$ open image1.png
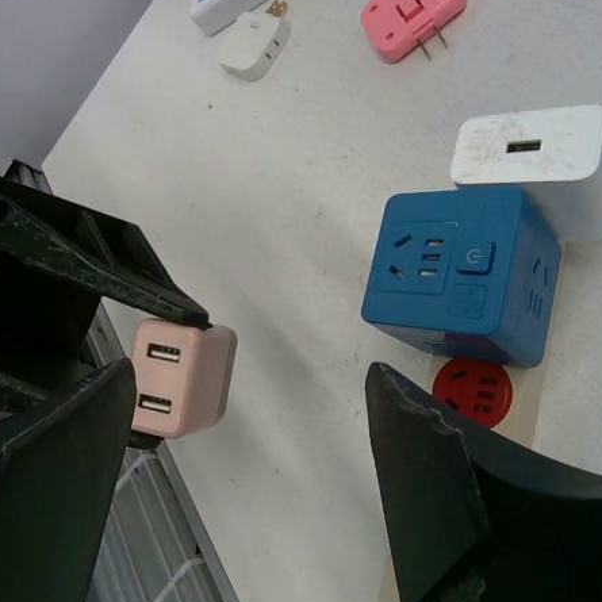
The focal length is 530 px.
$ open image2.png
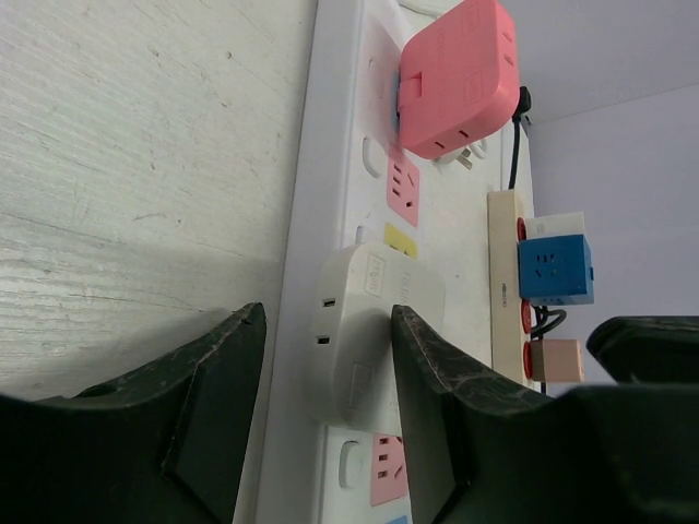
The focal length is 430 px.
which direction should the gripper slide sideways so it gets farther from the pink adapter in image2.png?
left

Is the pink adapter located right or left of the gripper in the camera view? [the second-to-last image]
right

